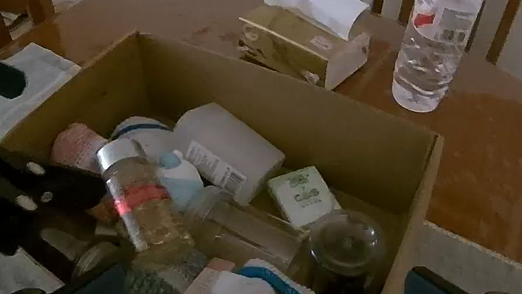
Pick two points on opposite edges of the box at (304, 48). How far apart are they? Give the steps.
Actual size ~ 15.0 cm
Opposite edges: (242, 31), (362, 65)
Size in the image = sqrt((362 - 242)**2 + (65 - 31)**2) = 125 px
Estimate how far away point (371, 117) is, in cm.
31.9
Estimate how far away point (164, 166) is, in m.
0.327
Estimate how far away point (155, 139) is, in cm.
37.3
